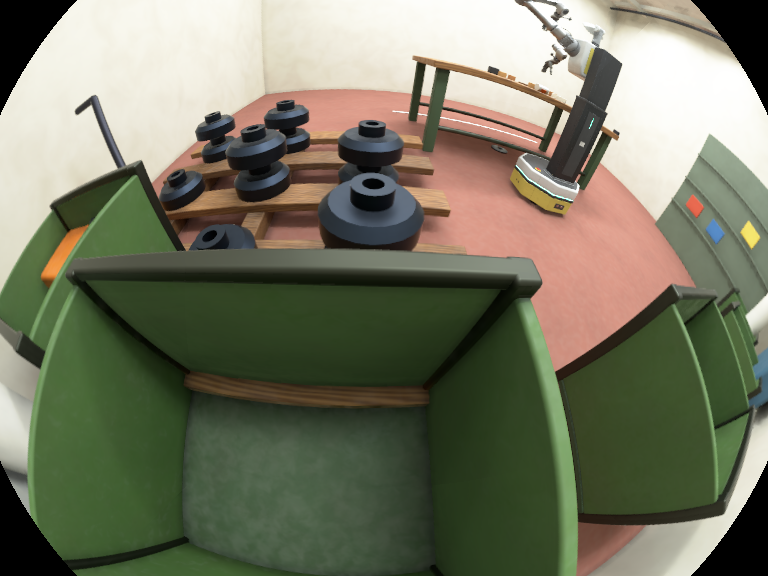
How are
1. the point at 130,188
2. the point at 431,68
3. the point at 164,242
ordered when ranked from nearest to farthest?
the point at 130,188, the point at 164,242, the point at 431,68

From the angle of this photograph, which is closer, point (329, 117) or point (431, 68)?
point (329, 117)

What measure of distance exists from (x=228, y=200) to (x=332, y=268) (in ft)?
3.885

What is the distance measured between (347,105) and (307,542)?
3.898m

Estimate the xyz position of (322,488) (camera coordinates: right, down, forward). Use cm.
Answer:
(-16.1, 52.4, 50.5)

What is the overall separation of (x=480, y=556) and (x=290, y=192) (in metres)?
1.420

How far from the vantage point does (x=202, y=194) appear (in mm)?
1100

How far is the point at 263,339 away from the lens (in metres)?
0.385

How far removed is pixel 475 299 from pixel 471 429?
0.237 m

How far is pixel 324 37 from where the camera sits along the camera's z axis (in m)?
2.723

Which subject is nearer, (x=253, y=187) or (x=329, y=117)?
(x=253, y=187)

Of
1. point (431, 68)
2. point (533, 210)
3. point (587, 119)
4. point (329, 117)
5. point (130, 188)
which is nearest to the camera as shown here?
point (130, 188)

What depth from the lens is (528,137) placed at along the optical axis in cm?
299.1

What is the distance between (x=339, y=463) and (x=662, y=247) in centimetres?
412.0

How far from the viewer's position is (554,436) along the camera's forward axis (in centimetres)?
18.6

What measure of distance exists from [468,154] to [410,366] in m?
2.160

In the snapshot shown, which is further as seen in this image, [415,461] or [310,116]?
[310,116]

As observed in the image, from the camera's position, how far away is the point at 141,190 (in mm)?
470

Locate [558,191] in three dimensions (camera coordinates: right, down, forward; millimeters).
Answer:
(1223, -677, 1397)

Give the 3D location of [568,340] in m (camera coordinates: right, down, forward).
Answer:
(0.855, 0.243, 0.943)

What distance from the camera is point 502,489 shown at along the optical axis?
0.242 m

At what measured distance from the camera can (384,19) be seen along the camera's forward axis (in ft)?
8.250

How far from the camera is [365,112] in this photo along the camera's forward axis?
8.378 feet
